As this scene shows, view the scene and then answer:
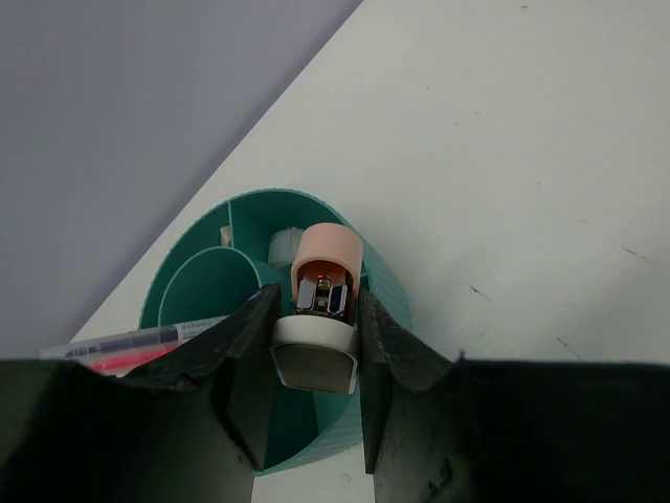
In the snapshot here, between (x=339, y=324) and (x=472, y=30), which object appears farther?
(x=472, y=30)

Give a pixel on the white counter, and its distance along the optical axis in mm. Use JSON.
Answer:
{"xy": [523, 157], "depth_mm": 272}

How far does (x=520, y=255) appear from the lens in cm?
25.3

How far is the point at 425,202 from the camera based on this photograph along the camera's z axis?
293 millimetres

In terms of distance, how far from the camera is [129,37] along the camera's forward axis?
29.7 cm

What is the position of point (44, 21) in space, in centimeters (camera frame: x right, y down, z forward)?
(-18.8, -15.1, 26.4)

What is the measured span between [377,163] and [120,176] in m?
0.22

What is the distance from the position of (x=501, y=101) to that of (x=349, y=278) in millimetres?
229

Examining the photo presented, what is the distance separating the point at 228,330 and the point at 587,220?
23.1 centimetres

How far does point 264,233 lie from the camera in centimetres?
24.8

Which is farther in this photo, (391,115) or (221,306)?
(391,115)

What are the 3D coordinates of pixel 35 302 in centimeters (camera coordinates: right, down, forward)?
(-27.5, 4.3, 37.2)

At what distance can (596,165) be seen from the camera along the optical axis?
25.1 centimetres

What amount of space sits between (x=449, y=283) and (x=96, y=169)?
0.29 metres

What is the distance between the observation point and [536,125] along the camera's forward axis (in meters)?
0.28

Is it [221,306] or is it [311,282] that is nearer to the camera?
[311,282]

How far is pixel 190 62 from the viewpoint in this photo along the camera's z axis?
0.33 metres

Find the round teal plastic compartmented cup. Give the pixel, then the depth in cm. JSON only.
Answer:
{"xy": [274, 195], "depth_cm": 23.4}

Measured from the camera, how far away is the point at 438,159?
11.79 inches
